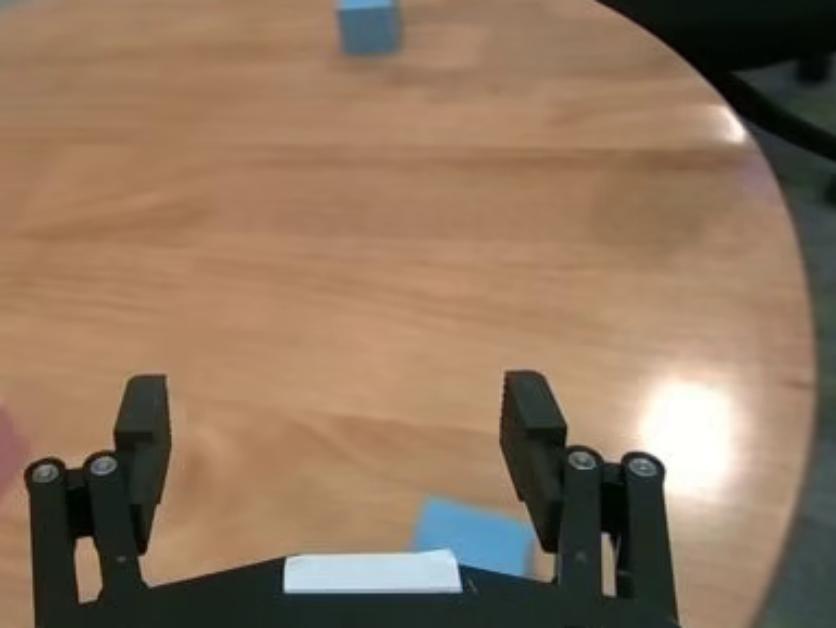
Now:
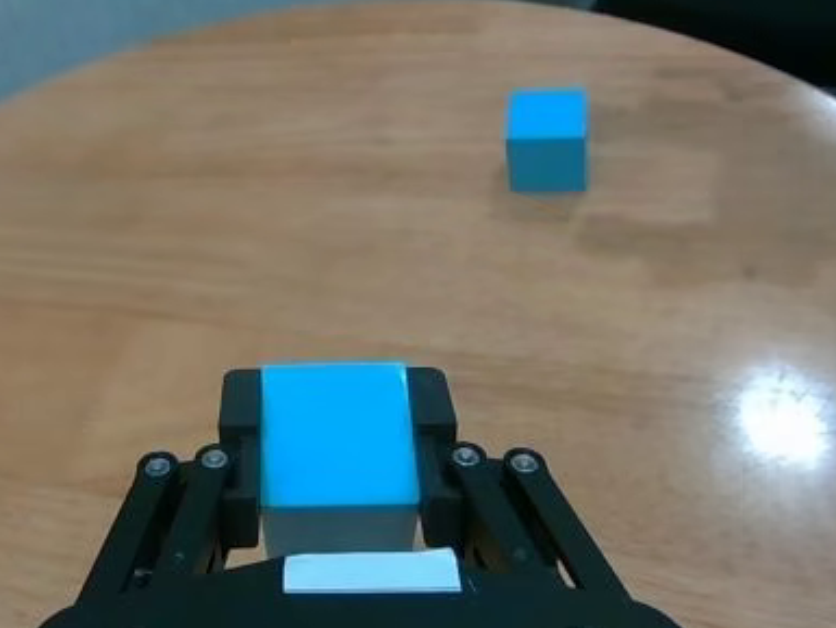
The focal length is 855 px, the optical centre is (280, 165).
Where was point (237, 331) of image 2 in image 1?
[137, 145]
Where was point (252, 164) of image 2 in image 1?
[159, 50]
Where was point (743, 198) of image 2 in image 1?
[499, 51]
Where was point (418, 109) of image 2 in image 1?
[285, 12]
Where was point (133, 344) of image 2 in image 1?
[60, 158]
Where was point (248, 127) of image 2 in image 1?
[158, 28]
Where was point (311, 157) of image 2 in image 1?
[203, 44]
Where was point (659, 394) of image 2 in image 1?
[419, 156]
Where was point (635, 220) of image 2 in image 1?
[425, 67]
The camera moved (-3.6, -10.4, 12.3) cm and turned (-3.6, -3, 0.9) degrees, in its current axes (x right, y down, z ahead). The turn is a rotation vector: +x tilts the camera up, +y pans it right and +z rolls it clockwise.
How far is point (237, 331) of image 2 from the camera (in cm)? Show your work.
In image 1: (137, 145)
Lens distortion: small
Without the rotation = (137, 145) rotated by (3.6, 3, -0.9) degrees = (182, 93)
Parallax in y = 93 - 331 = -238 px
Pixels from centre = 93 - 165 = -72 px
Depth = (focal length · move down - pixels from centre · move ahead) / parallax = (855 · (-10.4) - (-72) · 12.3) / (-238) = (-8892 - (-885.6)) / (-238) = -8006.4 / (-238) = 33.6 cm
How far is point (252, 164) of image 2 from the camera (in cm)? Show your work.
In image 1: (159, 50)
Lens distortion: small
Without the rotation = (159, 50) rotated by (3.6, 3, -0.9) degrees = (201, -3)
Parallax in y = -3 - 164 = -167 px
Pixels from centre = -3 - 165 = -168 px
Depth = (focal length · move down - pixels from centre · move ahead) / parallax = (855 · (-10.4) - (-168) · 12.3) / (-167) = (-8892 - (-2066.4)) / (-167) = -6825.6 / (-167) = 40.9 cm
